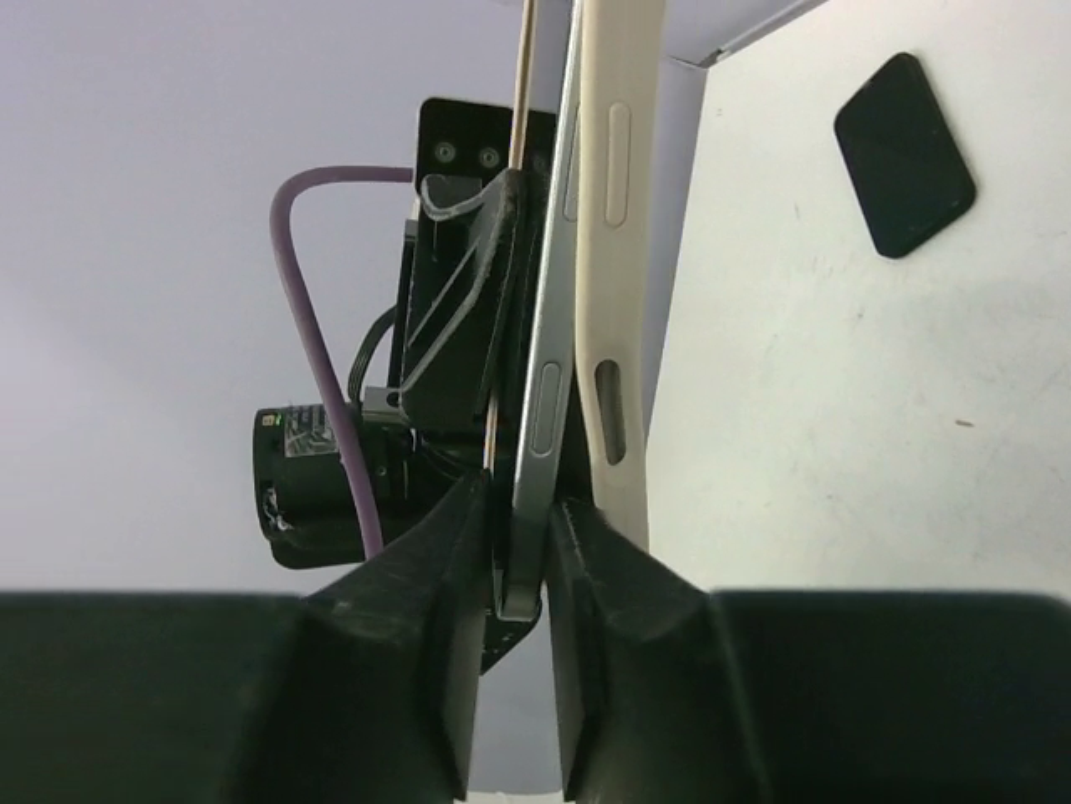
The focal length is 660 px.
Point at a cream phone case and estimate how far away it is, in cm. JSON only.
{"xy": [623, 29], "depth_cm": 9.5}
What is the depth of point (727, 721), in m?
0.031
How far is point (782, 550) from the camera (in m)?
0.556
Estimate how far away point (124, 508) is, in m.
0.651
